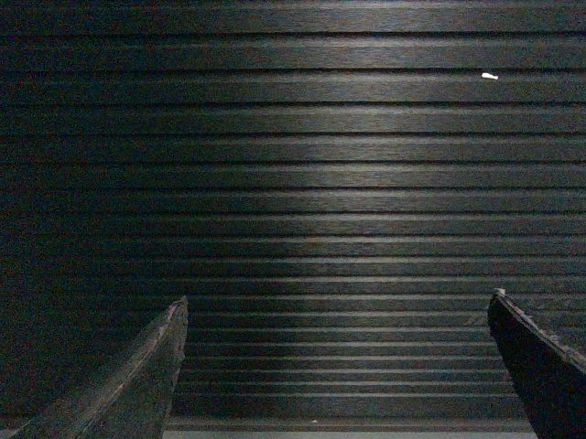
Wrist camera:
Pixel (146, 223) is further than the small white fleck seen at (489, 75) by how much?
Depth difference is 54 millimeters.

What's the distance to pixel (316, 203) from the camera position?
That's 308 millimeters.

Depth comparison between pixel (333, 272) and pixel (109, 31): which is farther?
I think pixel (333, 272).

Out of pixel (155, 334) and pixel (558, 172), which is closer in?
Pixel (155, 334) is nearer.

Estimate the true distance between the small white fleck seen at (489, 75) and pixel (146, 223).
Looks like 283 millimeters.

